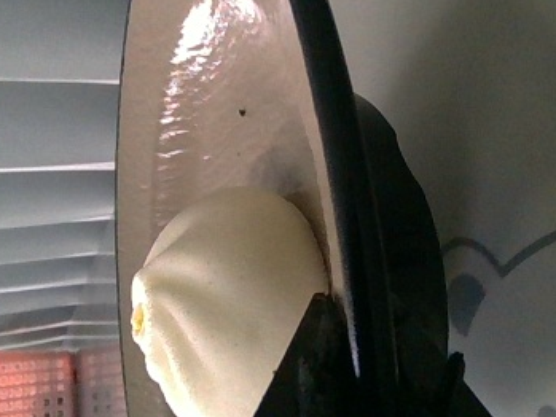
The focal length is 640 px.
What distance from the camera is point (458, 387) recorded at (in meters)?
0.077

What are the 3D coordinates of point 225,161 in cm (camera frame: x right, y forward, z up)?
(-1.6, 19.5, 1.5)

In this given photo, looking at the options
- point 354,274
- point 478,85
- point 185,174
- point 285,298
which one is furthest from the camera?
point 185,174

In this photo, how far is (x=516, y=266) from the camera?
14.0cm

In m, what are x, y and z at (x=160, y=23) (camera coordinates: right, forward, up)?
(-0.038, 0.203, 0.060)

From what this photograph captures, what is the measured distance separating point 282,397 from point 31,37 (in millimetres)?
412

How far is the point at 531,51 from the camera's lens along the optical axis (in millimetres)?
133

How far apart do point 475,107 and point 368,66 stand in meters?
0.051

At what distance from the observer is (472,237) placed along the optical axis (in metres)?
0.153

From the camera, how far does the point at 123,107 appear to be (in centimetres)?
24.1

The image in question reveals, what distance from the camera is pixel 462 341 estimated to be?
158 mm

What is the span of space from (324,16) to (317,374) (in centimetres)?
4.4

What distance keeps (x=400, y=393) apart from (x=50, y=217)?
0.699 meters

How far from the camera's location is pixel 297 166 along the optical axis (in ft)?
0.484

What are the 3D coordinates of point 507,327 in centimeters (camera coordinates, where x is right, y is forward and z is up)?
(5.2, 14.3, -2.7)

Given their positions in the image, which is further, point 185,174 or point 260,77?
point 185,174

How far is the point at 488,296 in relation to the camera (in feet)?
0.489

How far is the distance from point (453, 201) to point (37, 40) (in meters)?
0.358

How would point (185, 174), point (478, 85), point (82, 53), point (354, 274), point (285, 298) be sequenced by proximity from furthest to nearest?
point (82, 53)
point (185, 174)
point (478, 85)
point (285, 298)
point (354, 274)

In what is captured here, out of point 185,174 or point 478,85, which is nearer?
point 478,85

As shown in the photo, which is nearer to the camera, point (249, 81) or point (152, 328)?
point (152, 328)

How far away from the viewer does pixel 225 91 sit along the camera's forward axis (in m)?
0.185
